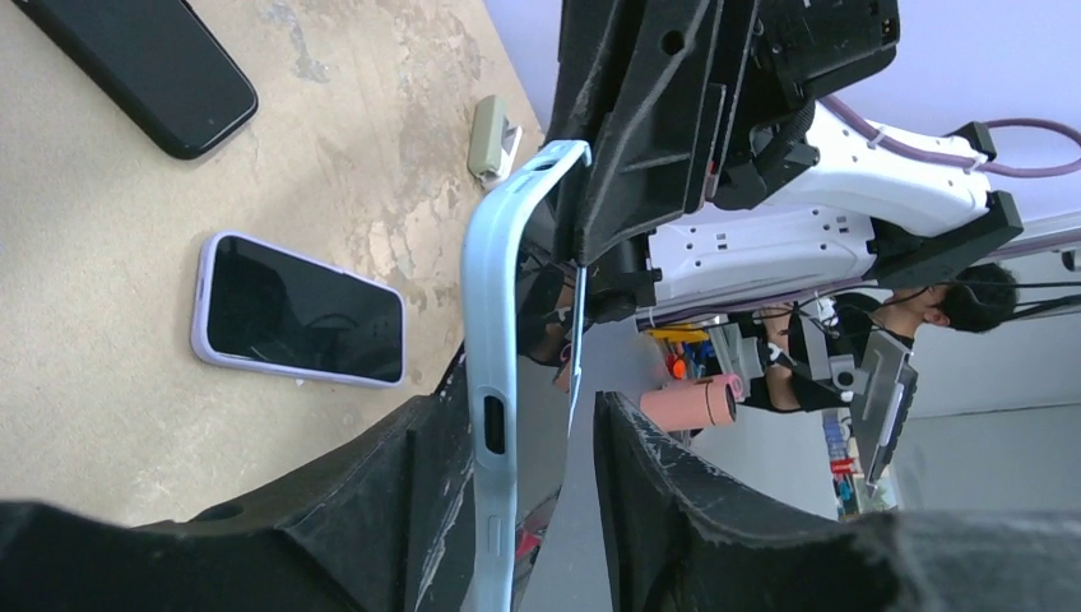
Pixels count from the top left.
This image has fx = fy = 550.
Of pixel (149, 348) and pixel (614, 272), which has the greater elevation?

pixel (614, 272)

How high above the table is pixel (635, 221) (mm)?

around 237 millimetres

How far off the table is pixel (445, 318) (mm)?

around 0 millimetres

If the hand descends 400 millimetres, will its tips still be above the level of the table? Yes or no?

no

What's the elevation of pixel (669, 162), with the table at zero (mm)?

around 252 millimetres

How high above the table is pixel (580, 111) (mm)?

around 235 millimetres

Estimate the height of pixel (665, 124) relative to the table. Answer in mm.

around 254 millimetres

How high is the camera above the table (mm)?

around 292 millimetres

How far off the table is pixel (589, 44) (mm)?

around 240 millimetres

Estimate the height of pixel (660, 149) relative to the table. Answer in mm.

around 250 millimetres

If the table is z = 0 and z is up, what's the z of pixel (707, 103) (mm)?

around 269 millimetres

